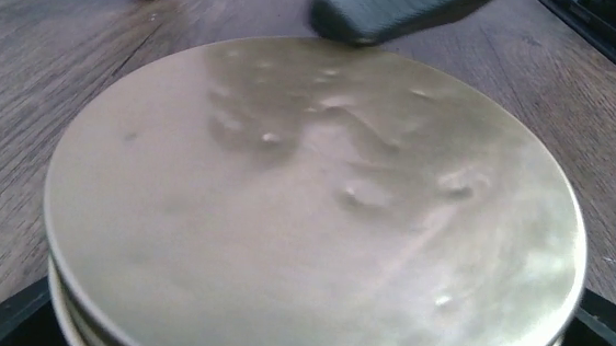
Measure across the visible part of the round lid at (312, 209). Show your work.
True span ≈ 7.8 cm
Endpoints: (45, 209), (578, 209)
Span in pixels = 578 - 45 = 533 px
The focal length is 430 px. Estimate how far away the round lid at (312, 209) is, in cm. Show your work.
Distance = focal length * true span / span in pixels = 430 * 7.8 / 533 = 6.3 cm
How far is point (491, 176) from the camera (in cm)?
7.0
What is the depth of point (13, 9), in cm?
29.5
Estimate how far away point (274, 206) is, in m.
0.062
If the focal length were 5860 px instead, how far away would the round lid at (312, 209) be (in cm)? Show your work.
Distance = focal length * true span / span in pixels = 5860 * 7.8 / 533 = 85.8 cm
